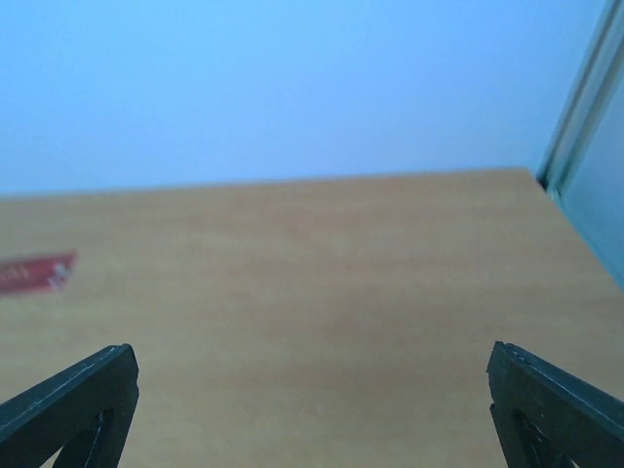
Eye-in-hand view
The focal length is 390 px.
To grasp the red VIP card, the jaws have to slide left.
In camera coordinates, the red VIP card has a depth of 41 cm.
